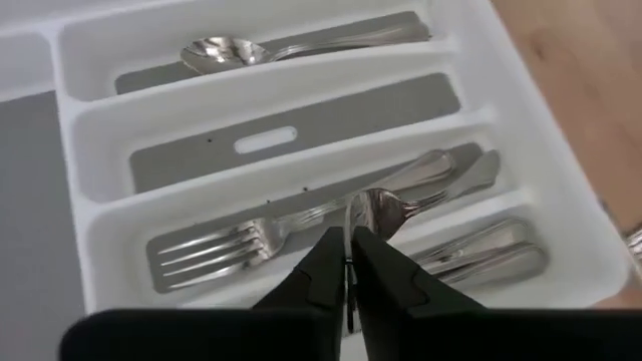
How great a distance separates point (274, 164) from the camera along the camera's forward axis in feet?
0.60

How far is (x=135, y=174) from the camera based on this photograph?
0.20 m

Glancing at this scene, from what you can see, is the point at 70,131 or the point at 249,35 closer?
the point at 70,131

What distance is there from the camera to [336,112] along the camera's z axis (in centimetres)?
22.5

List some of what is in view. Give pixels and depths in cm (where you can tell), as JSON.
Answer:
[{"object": "spoon", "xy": [379, 211]}, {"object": "fork", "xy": [216, 250], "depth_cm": 19.4}]

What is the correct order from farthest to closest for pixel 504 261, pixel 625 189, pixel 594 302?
pixel 625 189
pixel 504 261
pixel 594 302

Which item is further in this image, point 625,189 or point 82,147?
point 625,189

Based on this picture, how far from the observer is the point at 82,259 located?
0.16m

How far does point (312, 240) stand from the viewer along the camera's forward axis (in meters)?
0.20

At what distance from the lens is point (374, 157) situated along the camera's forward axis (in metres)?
0.21

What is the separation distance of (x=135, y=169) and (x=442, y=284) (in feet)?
0.65

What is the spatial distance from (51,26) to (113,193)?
0.11 metres

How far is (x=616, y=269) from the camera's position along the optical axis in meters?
0.17

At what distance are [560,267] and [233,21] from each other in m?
0.26

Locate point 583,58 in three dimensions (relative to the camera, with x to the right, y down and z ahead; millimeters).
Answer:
(210, -101, 260)

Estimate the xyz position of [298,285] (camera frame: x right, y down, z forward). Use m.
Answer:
(-0.005, 0.020, 0.064)

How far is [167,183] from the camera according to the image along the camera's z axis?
0.667 ft

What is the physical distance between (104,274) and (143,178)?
0.06 metres
